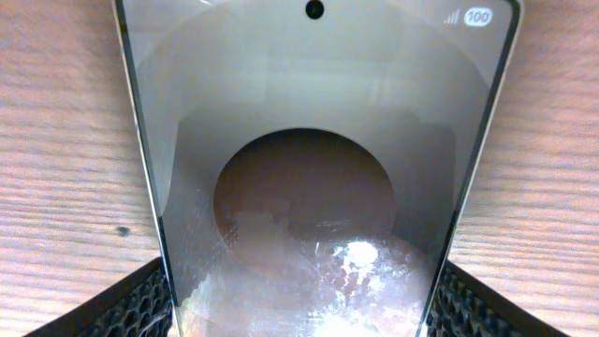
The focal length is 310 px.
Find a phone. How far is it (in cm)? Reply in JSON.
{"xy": [314, 102], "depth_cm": 7.7}
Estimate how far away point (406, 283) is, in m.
0.10
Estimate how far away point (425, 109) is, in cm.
7.7
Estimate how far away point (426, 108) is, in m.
0.08
